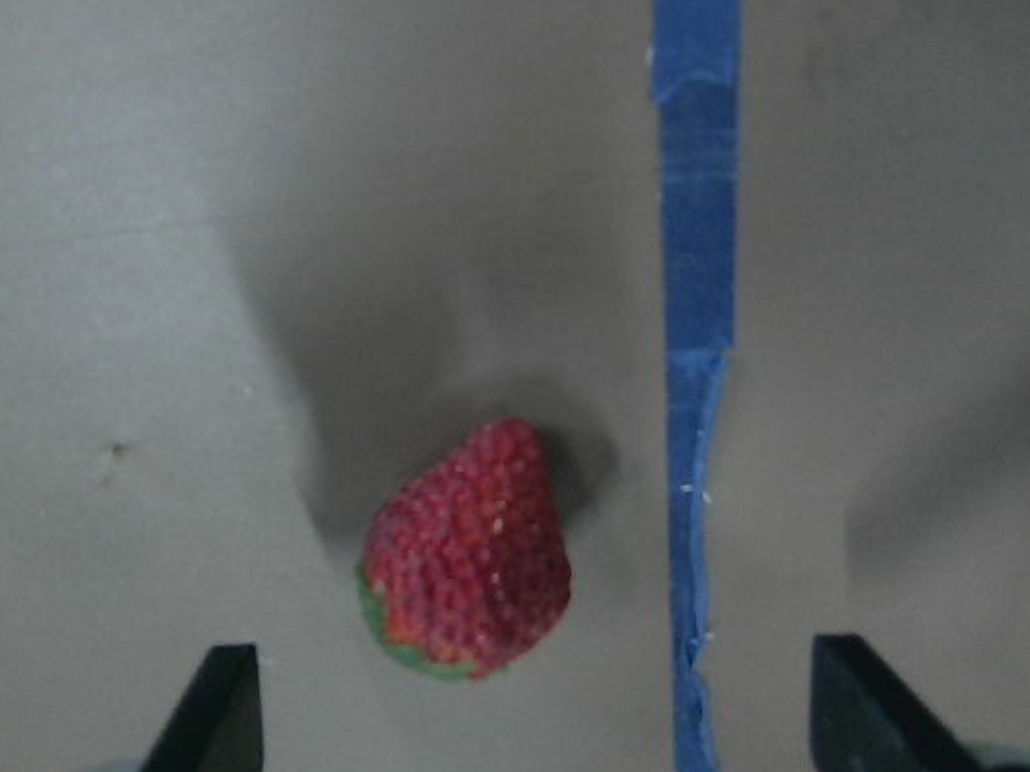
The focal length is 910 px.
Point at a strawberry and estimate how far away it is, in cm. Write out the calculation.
Location: (465, 570)
Endpoints: (376, 638), (550, 502)
Size in the image = √((550 − 376)² + (638 − 502)²) = 221 px
True size ≈ 3.2 cm
Distance = focal length × true size ÷ size in the image = 910 × 3.2 ÷ 221 = 13.2 cm
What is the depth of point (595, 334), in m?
0.133
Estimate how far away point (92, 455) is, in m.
0.148
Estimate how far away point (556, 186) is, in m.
0.121
